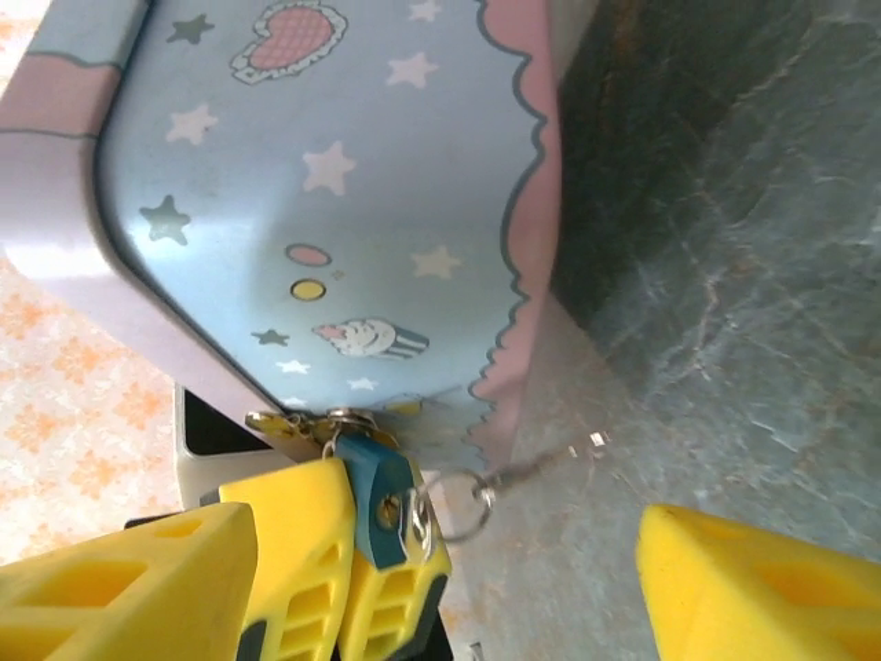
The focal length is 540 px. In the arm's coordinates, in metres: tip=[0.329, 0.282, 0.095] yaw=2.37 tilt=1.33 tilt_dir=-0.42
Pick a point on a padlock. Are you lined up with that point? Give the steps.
Padlock: pixel (373, 485)
Where the gripper would land if lowered vertically: (823, 429)
Offset right in the picture ≈ -0.020 m
Offset up in the picture ≈ -0.015 m
Picture right, in the arm's axes = (cos(yaw), sin(yaw)) = (cos(2.37), sin(2.37)) = (-0.717, 0.697)
Picture up, in the arm's axes = (-sin(yaw), cos(yaw)) = (-0.697, -0.717)
Move = offset right × picture right + offset up × picture up = -0.020 × (-0.717, 0.697) + (-0.015) × (-0.697, -0.717) = (0.025, -0.003) m
Goal = tip + move = (0.329, 0.282) + (0.025, -0.003) = (0.354, 0.279) m
Length of the move = √(0.025² + (-0.003)²) = 0.025 m
Lined up (within 0.02 m)? 0.025 ≥ 0.02, so no
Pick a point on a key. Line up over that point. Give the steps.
Key: pixel (391, 512)
Where the gripper would land if lowered vertically: (823, 429)
Offset right in the picture ≈ -0.017 m
Offset up in the picture ≈ -0.023 m
Picture right, in the arm's axes = (cos(yaw), sin(yaw)) = (cos(2.37), sin(2.37)) = (-0.717, 0.697)
Picture up, in the arm's axes = (-sin(yaw), cos(yaw)) = (-0.697, -0.717)
Move = offset right × picture right + offset up × picture up = -0.017 × (-0.717, 0.697) + (-0.023) × (-0.697, -0.717) = (0.028, 0.005) m
Goal = tip + move = (0.329, 0.282) + (0.028, 0.005) = (0.357, 0.287) m
Length of the move = √(0.028² + 0.005²) = 0.028 m
Lined up before the move (within 0.02 m)? 0.028 ≥ 0.02, so no
